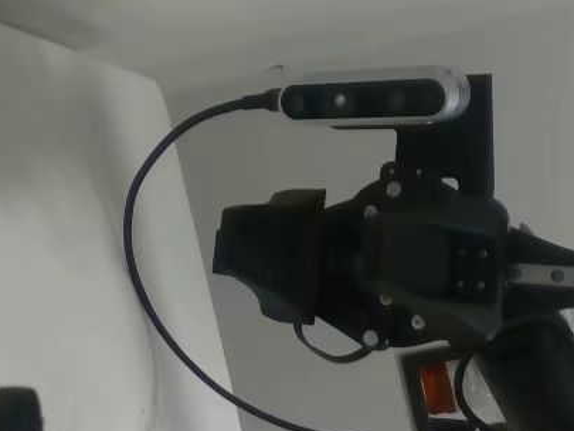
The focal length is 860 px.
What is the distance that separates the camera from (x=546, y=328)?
1.068 ft

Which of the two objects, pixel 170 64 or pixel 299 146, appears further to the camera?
pixel 299 146

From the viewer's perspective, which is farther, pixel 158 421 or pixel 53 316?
pixel 158 421

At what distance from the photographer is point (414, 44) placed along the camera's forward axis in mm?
792

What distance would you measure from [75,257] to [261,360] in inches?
15.59

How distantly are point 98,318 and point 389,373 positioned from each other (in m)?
0.40

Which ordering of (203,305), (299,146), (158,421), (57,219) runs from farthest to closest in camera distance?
(299,146)
(203,305)
(158,421)
(57,219)

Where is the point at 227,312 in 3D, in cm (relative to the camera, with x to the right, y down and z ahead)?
(-5.6, 9.2, 81.5)

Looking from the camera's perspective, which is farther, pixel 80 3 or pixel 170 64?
pixel 170 64

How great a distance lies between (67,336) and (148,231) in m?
0.20

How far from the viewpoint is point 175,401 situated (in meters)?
0.58

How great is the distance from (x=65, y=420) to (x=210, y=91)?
436 mm

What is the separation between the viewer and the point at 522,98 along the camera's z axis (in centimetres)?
78.6

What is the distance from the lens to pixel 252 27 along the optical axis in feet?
2.03

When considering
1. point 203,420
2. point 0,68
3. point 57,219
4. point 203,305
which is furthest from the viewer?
point 203,305

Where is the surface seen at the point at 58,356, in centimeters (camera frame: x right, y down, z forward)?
(-10.4, 6.5, 39.9)

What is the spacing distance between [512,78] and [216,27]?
0.32 metres

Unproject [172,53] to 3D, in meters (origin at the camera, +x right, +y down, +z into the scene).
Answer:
(-0.084, -0.120, 0.636)

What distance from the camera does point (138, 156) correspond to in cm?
59.7

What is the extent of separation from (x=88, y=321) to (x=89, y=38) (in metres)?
0.21

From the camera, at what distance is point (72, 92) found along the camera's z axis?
49.1 centimetres

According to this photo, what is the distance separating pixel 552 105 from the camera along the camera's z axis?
0.78 meters

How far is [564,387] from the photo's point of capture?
32.9cm
